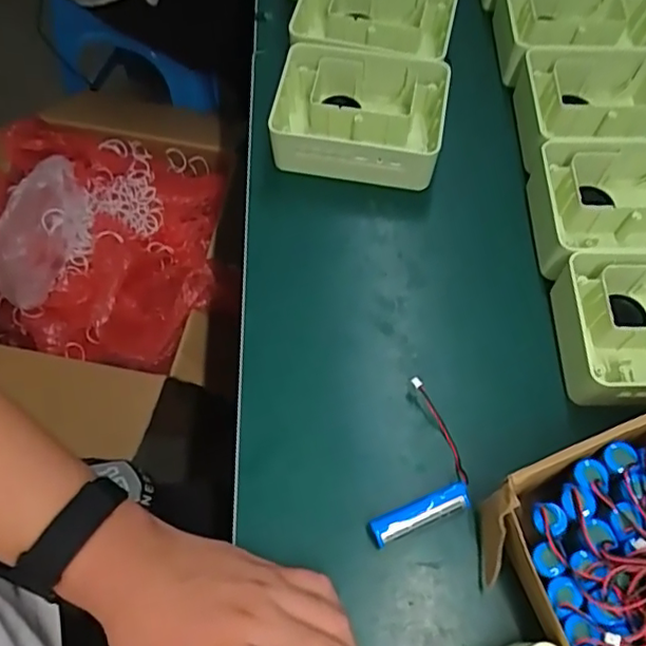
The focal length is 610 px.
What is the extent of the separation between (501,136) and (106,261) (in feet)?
2.007

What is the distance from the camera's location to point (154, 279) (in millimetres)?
937

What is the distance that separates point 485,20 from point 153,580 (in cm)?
57.1

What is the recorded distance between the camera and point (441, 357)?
1.536 feet

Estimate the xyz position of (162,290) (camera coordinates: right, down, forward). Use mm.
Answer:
(-250, -50, 950)

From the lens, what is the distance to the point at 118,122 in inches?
42.08

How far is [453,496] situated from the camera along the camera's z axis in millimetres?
403

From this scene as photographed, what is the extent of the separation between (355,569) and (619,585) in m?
0.161

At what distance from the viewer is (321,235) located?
1.696ft

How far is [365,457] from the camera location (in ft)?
1.433

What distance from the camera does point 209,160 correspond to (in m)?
1.057

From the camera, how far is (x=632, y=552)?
13.29 inches

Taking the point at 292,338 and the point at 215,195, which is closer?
the point at 292,338

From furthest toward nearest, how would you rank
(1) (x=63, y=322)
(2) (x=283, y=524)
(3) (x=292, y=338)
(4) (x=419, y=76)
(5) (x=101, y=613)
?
(1) (x=63, y=322), (4) (x=419, y=76), (3) (x=292, y=338), (2) (x=283, y=524), (5) (x=101, y=613)

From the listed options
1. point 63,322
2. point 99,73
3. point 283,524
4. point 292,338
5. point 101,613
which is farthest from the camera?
point 99,73

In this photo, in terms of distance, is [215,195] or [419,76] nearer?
[419,76]

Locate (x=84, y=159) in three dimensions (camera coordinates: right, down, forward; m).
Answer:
(-0.395, -0.270, 1.015)

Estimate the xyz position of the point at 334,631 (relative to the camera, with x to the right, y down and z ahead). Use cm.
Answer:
(0.6, 17.2, 34.1)

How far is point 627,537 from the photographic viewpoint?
342 mm

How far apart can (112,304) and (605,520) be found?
67.6cm

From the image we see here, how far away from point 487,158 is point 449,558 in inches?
13.44

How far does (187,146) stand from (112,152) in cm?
12.4

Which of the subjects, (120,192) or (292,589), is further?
(120,192)
